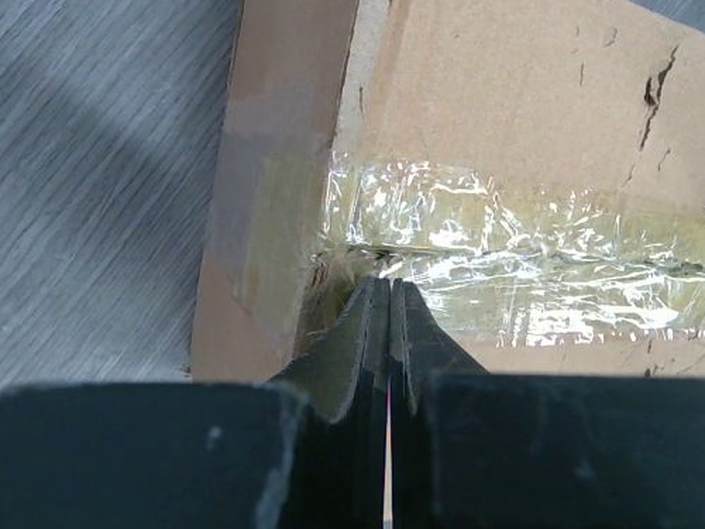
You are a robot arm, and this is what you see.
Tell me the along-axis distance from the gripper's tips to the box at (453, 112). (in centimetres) Approximately 3.1 cm.
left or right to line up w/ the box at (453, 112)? Pretty sure it's right.
